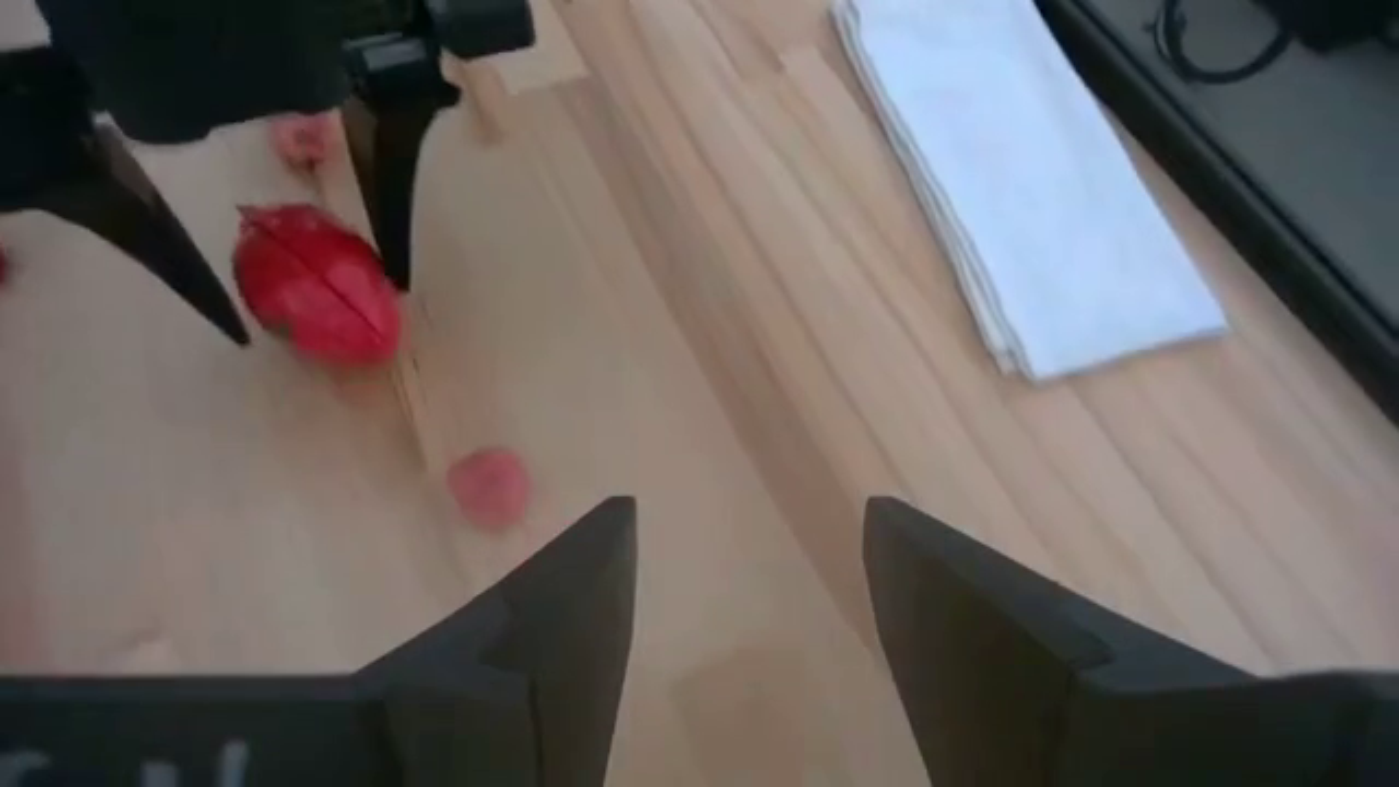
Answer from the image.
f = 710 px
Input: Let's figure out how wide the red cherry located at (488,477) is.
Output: roughly 2.6 cm
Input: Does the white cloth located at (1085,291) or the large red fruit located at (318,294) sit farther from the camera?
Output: The white cloth is further.
